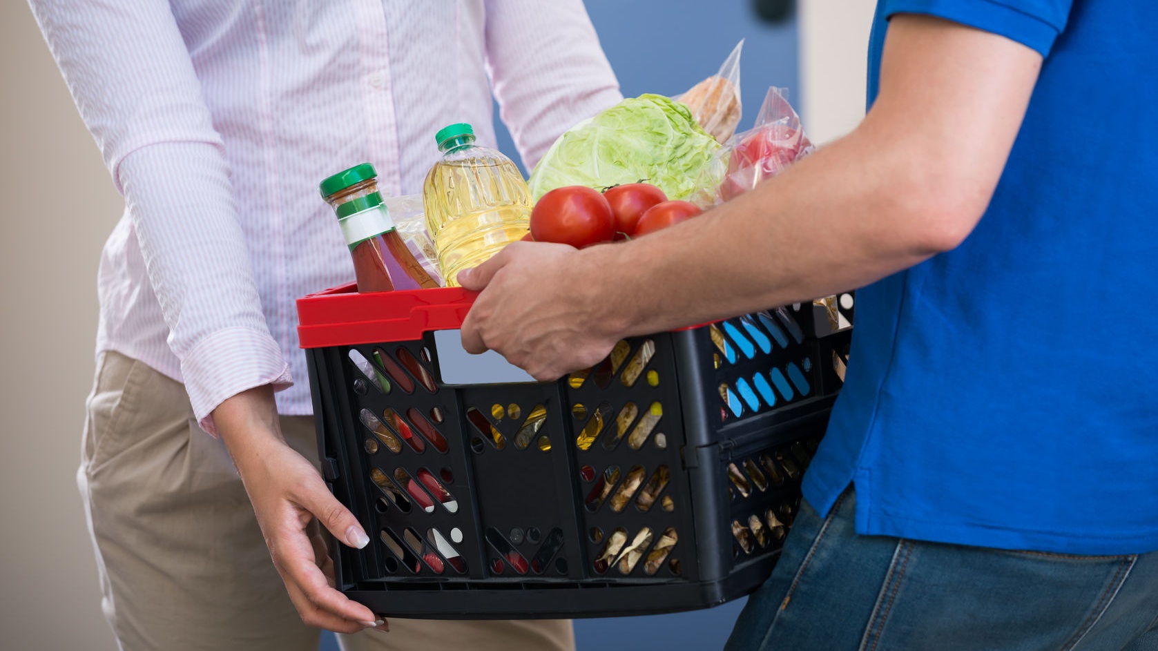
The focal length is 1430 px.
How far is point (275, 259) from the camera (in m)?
1.37
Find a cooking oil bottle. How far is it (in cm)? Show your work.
Position in the image: (473, 201)
Endpoints: (458, 284), (468, 124)
Span in the image = √((468 − 458)² + (284 − 124)²) = 160 px
Real span ≈ 13.9 cm
Distance from the camera = focal length × real span / span in the image = 1430 × 13.9 / 160 = 124.2 cm
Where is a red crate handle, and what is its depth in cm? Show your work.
Position in the image: (381, 314)
Endpoints: (297, 317), (704, 324)
Span in the image = √((704 − 297)² + (324 − 317)²) = 407 px
Real span ≈ 31.3 cm
Distance from the camera = focal length × real span / span in the image = 1430 × 31.3 / 407 = 110.0 cm
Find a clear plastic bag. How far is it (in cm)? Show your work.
Position in the image: (763, 146)
Endpoints: (719, 199), (795, 109)
Span in the image = √((795 − 719)² + (199 − 109)²) = 118 px
Real span ≈ 10.2 cm
Distance from the camera = focal length × real span / span in the image = 1430 × 10.2 / 118 = 123.6 cm
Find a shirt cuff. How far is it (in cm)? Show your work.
Position in the image: (230, 370)
Endpoints: (188, 391), (278, 346)
Span in the image = √((278 − 188)² + (391 − 346)²) = 101 px
Real span ≈ 8.6 cm
Distance from the camera = focal length × real span / span in the image = 1430 × 8.6 / 101 = 121.8 cm
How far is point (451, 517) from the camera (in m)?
1.14
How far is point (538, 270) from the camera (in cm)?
106.1
